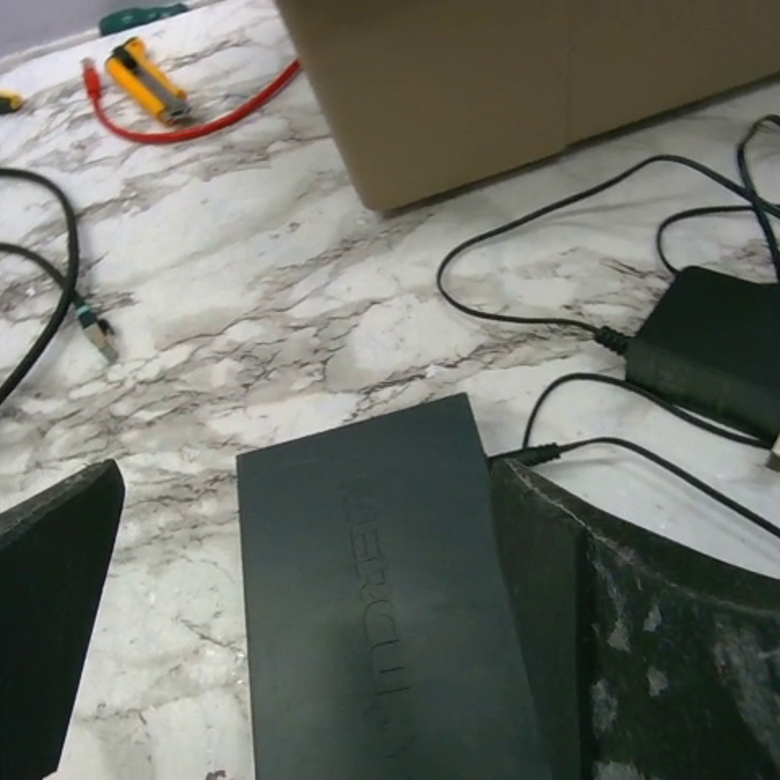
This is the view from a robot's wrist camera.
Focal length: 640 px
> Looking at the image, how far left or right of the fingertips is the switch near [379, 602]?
Right: 24 mm
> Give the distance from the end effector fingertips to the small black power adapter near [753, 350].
171 mm
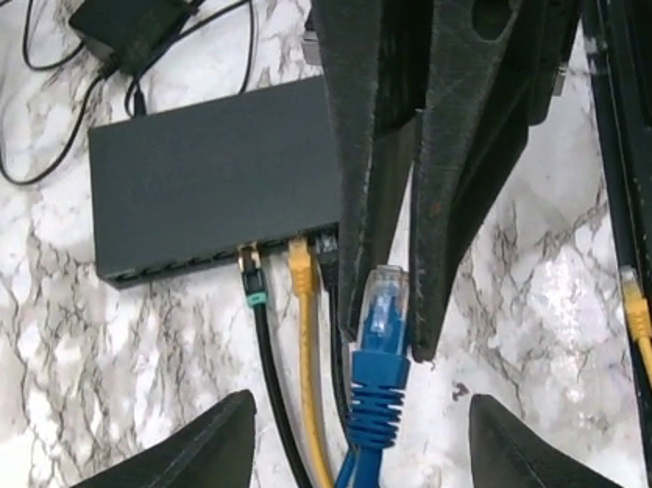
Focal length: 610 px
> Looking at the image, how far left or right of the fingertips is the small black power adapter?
Left: 154 mm
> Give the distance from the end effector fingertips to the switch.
251 mm
